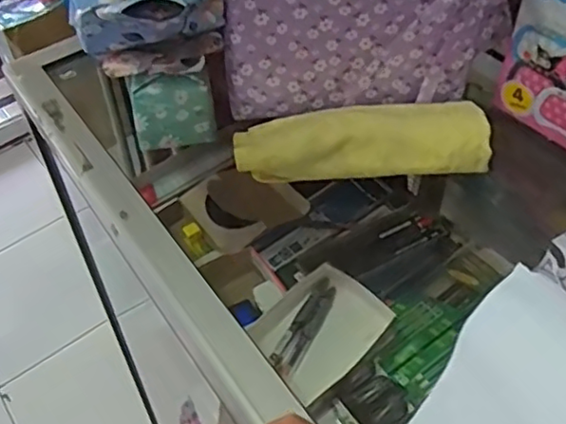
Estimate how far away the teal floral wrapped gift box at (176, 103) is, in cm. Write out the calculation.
Endpoints: (132, 116), (213, 101)
Physical size ~ 6.3 cm
Size in the image = sqrt((213 - 132)**2 + (116 - 101)**2) = 82 px
Focal length ~ 620 px
Depth = focal length * physical size / size in the image = 620 * 6.3 / 82 = 47.6 cm
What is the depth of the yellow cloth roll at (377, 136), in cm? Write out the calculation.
Endpoints: (232, 148), (492, 134)
Physical size ~ 18.5 cm
Size in the image = sqrt((492 - 232)**2 + (148 - 134)**2) = 260 px
Depth = focal length * physical size / size in the image = 620 * 18.5 / 260 = 44.1 cm
